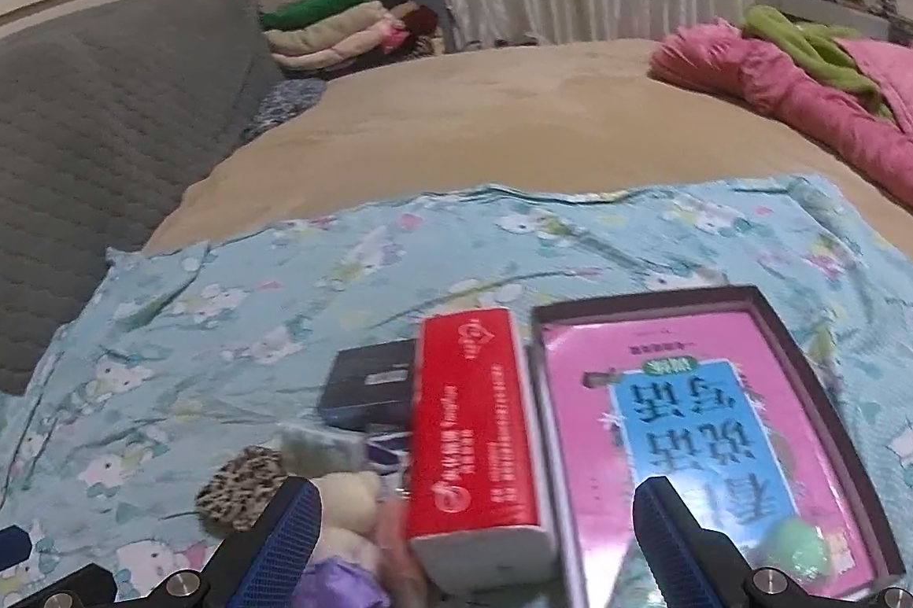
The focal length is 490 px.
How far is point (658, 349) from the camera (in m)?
0.411
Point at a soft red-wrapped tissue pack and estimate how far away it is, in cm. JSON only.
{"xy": [479, 516], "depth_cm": 24.2}
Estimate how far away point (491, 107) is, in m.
0.983
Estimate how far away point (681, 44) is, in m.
0.937
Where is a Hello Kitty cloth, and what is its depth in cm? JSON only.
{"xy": [199, 352], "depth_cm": 51.5}
